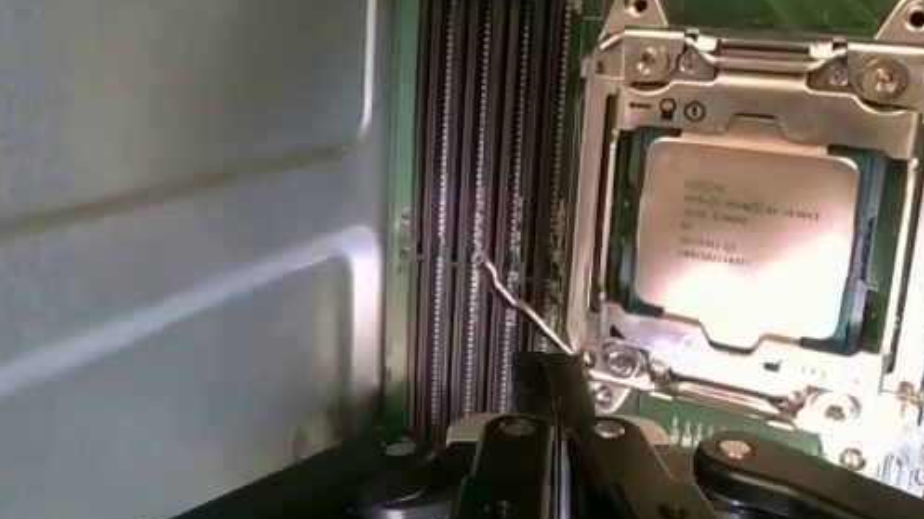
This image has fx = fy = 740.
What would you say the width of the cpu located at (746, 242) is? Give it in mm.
Somewhere near 43 millimetres.
